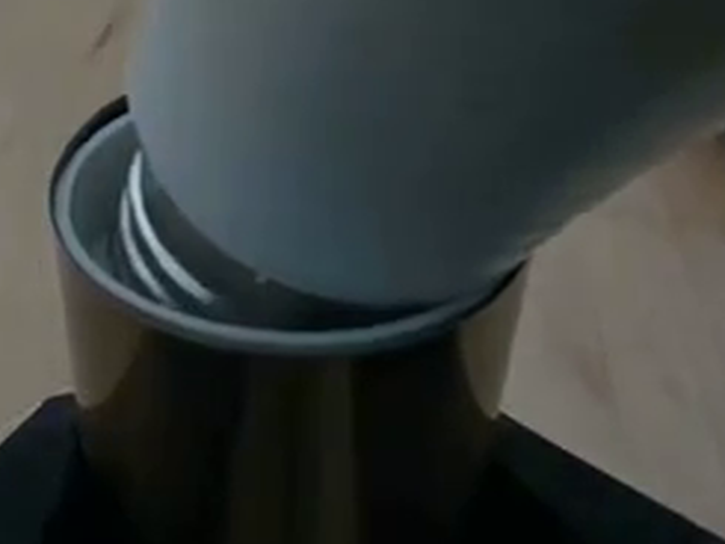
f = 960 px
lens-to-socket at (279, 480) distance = 7.4 centimetres
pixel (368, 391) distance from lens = 7.0 centimetres
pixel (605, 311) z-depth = 20.8 centimetres
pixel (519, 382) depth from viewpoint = 18.5 centimetres
